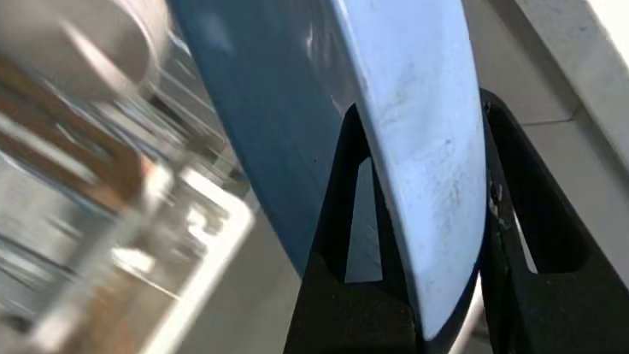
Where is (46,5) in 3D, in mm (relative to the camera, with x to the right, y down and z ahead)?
(-169, -109, 369)

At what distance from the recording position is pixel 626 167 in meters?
0.357

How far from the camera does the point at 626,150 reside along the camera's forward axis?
0.341 metres

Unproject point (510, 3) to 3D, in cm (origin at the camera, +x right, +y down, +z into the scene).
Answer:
(11.9, -10.5, 32.0)

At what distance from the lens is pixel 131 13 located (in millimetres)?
365

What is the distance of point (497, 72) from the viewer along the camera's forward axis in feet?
1.203

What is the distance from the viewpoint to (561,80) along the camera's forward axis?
339 millimetres

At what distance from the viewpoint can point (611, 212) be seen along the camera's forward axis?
1.306ft

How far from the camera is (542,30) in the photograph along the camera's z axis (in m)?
0.310

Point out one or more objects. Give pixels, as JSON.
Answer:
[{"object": "light-blue plate", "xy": [352, 36]}]

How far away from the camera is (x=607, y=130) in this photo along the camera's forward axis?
33.8cm
